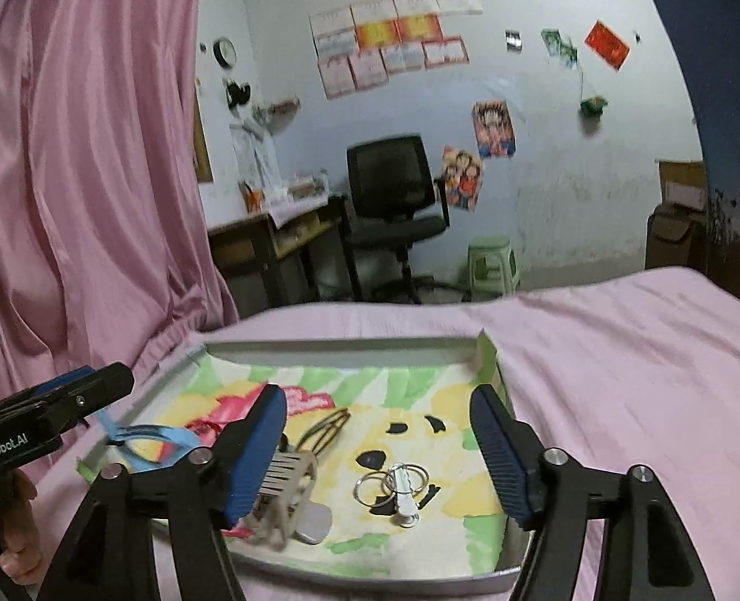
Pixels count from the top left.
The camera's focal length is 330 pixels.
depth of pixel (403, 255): 159.6 cm
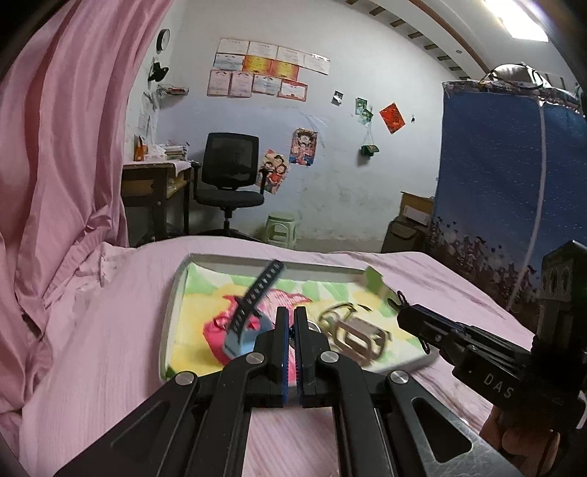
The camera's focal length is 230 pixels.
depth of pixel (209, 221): 194.1 cm
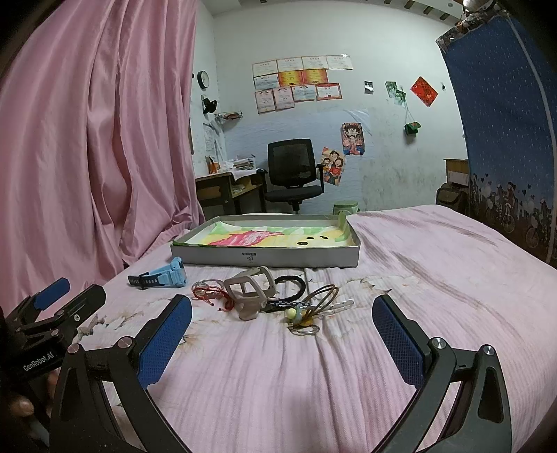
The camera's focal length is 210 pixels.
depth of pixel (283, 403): 11.4 cm
